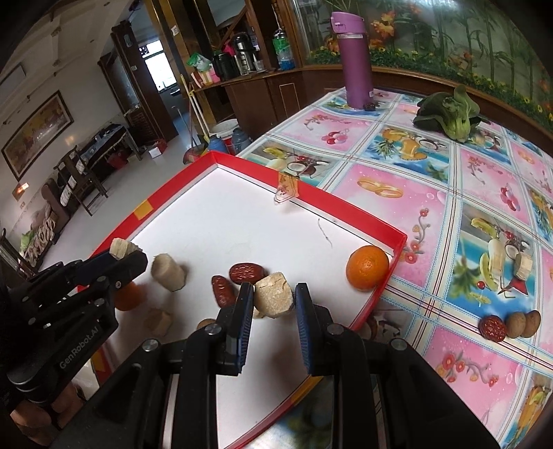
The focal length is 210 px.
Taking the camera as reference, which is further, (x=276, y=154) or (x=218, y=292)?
(x=276, y=154)

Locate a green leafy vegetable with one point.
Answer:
[449,115]

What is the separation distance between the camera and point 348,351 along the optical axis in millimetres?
63

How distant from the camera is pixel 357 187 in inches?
8.46

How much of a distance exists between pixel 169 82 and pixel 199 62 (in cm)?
367.7

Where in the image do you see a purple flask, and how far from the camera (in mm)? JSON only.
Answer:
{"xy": [354, 58], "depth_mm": 280}

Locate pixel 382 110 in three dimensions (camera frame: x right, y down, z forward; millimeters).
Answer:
(220, -249, 337)

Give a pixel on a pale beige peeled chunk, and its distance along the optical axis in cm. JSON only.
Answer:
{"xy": [273, 298], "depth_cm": 11.6}

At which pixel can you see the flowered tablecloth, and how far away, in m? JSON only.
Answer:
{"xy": [397, 166], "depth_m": 0.221}

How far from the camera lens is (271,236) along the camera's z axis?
0.189 meters

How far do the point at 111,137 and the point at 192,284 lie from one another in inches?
141.47

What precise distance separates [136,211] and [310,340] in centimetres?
24.6

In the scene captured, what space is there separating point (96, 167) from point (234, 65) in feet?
10.283

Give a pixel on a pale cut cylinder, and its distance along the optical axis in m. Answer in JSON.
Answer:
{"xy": [168, 271], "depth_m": 0.154}

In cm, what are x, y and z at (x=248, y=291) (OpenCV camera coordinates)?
(-1.3, 3.0, 10.9)

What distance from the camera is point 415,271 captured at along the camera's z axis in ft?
0.462

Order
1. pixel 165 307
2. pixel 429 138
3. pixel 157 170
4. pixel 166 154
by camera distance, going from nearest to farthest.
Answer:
pixel 165 307, pixel 429 138, pixel 157 170, pixel 166 154

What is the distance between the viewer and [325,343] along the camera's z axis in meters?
0.072

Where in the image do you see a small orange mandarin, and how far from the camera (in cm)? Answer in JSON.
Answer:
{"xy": [129, 296], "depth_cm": 15.3}

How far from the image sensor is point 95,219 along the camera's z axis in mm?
2031

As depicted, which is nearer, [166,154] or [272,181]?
[272,181]

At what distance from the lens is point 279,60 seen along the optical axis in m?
1.023

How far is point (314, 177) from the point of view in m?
0.241
